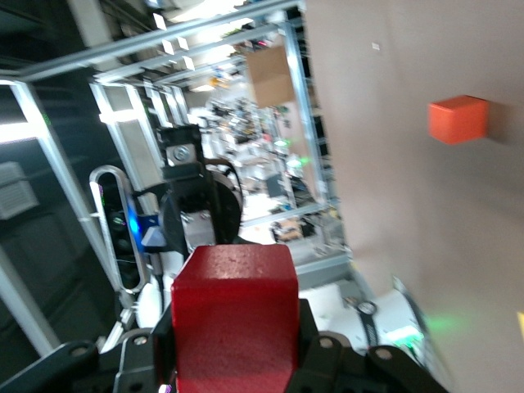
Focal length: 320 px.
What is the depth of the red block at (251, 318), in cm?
12.0
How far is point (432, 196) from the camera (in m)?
0.604
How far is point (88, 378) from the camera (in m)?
0.102
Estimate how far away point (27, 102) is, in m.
1.243
